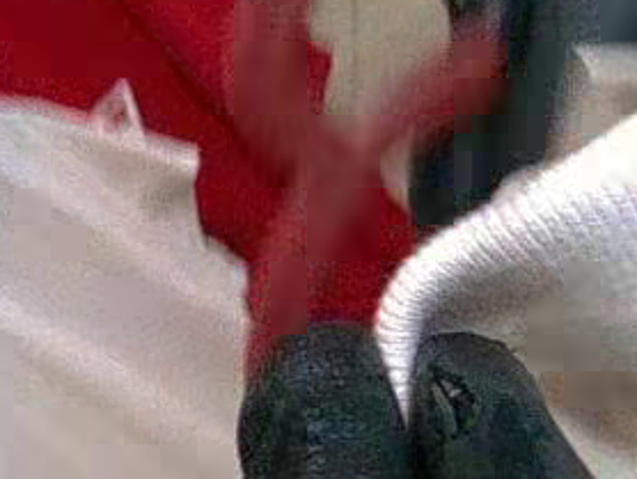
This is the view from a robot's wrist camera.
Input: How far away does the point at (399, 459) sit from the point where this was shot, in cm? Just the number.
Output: 7.2
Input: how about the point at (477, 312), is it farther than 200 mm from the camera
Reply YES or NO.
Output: NO
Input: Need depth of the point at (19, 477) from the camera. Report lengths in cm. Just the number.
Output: 56.4
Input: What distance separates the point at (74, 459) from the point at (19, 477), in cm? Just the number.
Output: 3.5
